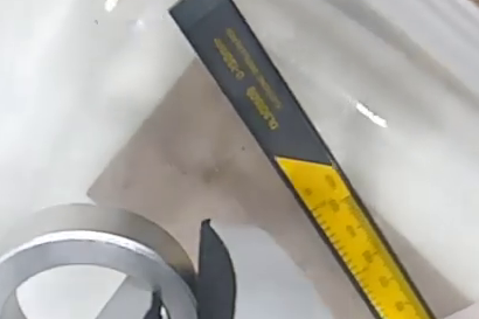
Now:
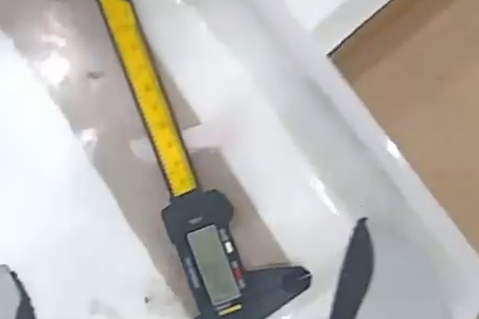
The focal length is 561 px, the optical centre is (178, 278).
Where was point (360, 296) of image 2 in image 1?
moved
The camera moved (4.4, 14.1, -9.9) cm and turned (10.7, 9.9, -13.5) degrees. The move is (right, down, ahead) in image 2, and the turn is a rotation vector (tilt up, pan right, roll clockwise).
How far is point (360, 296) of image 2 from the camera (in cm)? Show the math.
Same point in image 1: it moved, so can't triangulate
Depth by eye: about 9.6 cm
